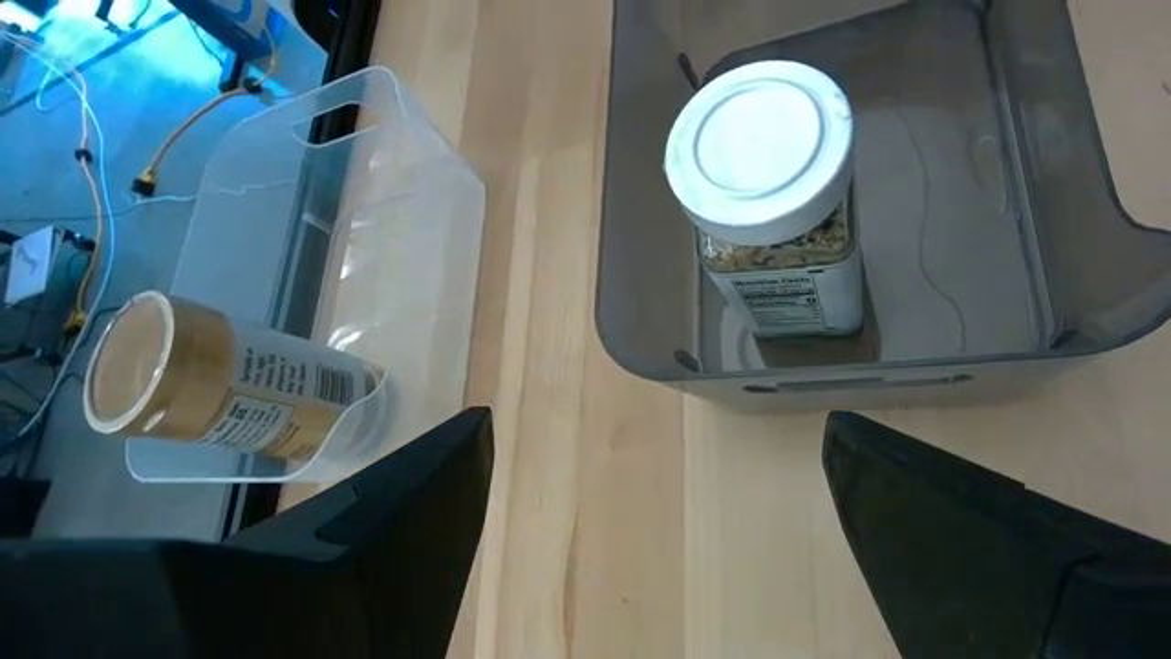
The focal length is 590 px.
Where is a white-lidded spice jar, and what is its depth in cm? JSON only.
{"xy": [758, 162], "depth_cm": 14.2}
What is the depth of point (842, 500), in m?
0.098
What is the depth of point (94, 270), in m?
2.673
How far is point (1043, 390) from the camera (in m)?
0.193
